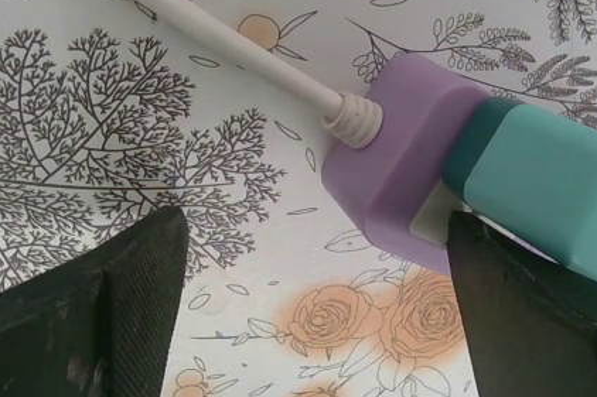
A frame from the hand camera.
**Asked which side of the purple plastic socket strip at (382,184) the teal plug is on, which answer would be the truth, left or right?**
right

**Claim one: the purple plastic socket strip sits left of the teal plug. Claim two: the purple plastic socket strip sits right of the teal plug. Which claim is true, the first claim or the second claim?**
the first claim

